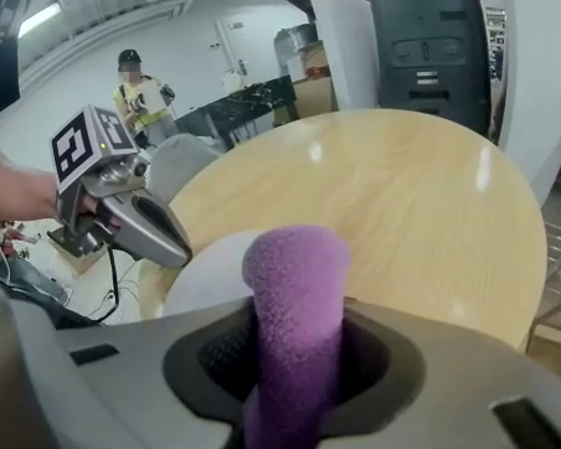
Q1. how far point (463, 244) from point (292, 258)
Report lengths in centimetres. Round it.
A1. 14 centimetres

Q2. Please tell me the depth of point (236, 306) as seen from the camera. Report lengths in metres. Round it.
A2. 0.09 metres

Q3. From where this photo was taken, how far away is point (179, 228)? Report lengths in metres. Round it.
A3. 0.21 metres

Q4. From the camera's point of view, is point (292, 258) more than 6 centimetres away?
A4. yes

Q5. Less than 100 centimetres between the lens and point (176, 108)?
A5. no

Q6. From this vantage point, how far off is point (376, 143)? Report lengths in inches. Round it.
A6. 10 inches

